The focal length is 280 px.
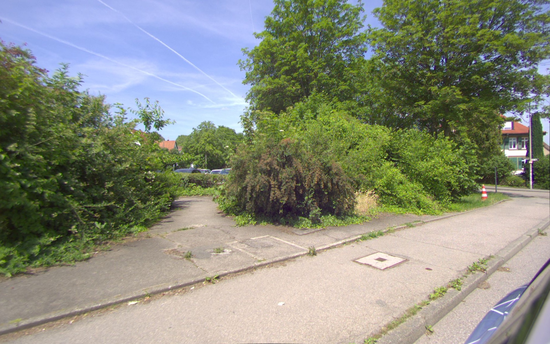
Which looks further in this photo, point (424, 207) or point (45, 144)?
point (424, 207)

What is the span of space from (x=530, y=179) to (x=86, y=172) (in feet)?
123

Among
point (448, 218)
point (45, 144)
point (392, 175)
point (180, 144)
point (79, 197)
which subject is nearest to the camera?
point (45, 144)

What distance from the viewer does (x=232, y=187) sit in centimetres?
694

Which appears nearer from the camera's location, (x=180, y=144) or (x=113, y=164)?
(x=113, y=164)

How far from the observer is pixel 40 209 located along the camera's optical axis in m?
4.52

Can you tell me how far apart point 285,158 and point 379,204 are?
15.0 feet

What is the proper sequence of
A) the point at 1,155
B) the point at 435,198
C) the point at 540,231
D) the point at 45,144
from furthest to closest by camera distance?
the point at 435,198 → the point at 540,231 → the point at 45,144 → the point at 1,155

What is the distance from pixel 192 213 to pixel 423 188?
7.94 metres

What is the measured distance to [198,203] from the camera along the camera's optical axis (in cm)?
1099

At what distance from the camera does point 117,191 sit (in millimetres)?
6175

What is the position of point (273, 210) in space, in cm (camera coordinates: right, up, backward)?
(5, -92, -648)

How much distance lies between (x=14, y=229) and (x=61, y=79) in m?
2.60

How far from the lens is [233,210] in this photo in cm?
742

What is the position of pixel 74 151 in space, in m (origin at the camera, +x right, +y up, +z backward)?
(-3.33, 0.29, -4.81)

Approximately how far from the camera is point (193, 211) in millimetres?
8663

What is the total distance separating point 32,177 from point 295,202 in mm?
4588

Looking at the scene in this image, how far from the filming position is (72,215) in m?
4.87

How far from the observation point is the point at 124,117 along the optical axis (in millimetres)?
8580

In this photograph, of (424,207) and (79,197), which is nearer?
(79,197)

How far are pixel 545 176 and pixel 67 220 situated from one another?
123 feet

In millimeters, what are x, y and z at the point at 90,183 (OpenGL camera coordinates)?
(-3567, -270, -5607)

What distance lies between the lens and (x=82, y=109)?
19.7 ft
